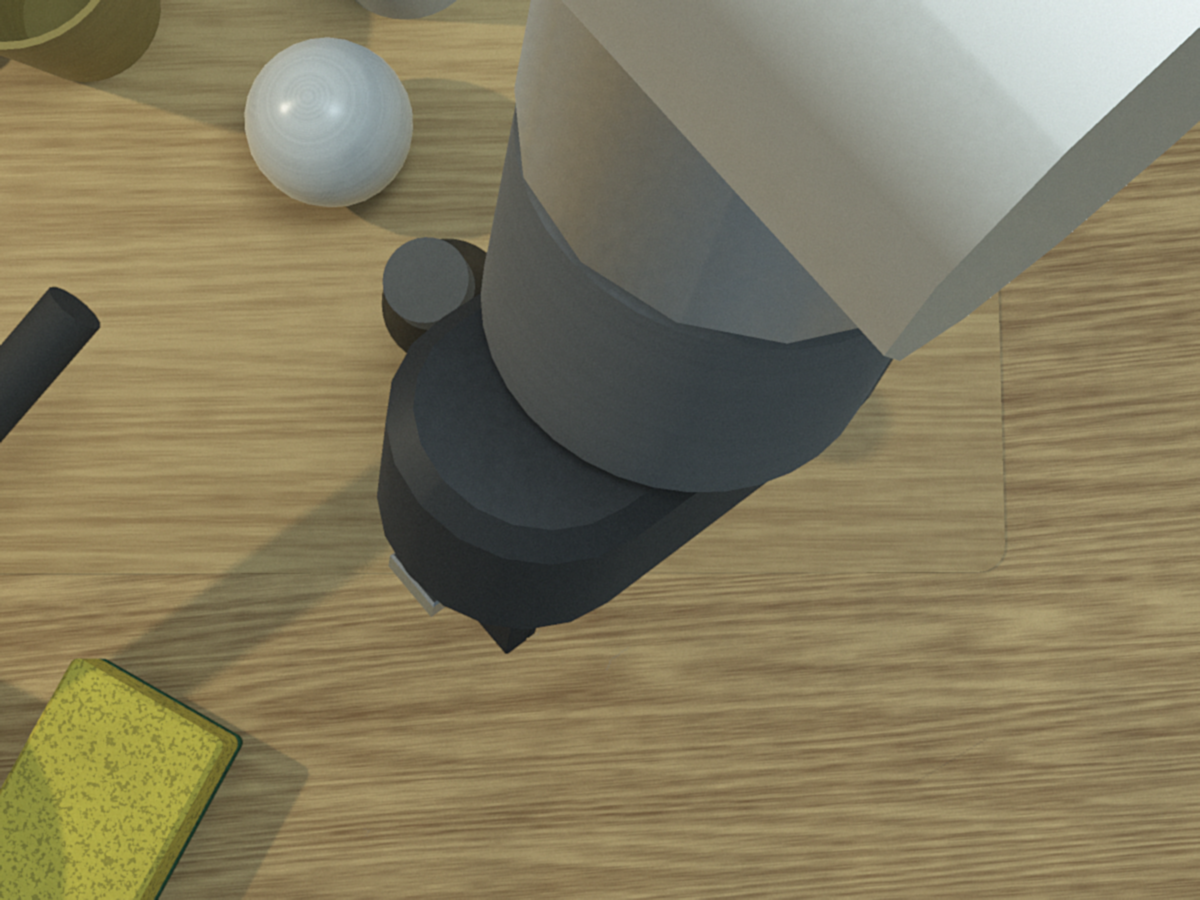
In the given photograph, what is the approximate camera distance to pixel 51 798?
66.7cm

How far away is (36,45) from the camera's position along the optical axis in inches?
25.74

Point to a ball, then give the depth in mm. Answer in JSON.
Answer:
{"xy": [328, 122], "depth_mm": 651}

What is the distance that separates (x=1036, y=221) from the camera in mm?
185

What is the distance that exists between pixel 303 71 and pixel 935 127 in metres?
0.528

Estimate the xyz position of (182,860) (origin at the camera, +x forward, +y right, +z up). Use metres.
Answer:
(0.688, -0.169, -0.166)

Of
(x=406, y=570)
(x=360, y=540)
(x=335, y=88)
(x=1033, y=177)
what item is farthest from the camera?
(x=360, y=540)

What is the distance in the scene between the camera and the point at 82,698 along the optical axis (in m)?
0.670

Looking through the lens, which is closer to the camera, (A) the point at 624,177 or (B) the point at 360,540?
(A) the point at 624,177

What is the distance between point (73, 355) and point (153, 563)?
130 mm

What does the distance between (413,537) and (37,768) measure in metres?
0.431

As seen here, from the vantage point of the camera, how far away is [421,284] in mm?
584

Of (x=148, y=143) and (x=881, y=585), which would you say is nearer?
(x=881, y=585)

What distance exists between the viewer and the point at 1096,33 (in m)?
0.149

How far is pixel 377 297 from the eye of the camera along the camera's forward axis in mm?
708

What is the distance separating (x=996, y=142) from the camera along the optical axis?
0.512 feet

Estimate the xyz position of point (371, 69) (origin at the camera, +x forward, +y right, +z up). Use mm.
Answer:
(663, -89, 148)

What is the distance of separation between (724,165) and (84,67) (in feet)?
1.888
